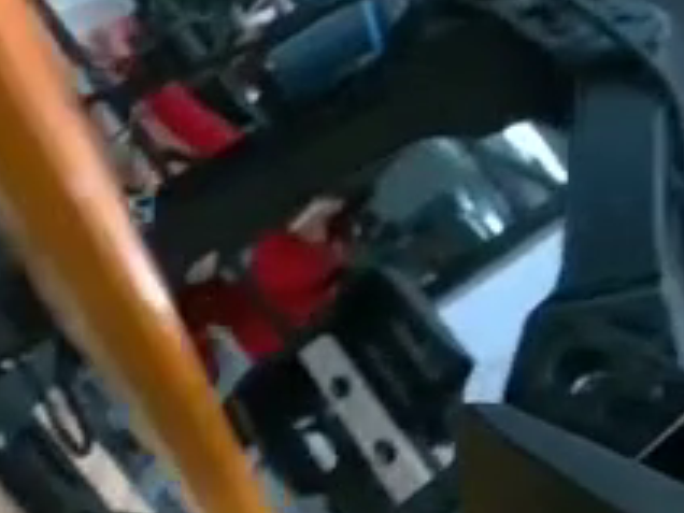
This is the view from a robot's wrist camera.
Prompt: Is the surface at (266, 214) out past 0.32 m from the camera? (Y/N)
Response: Y

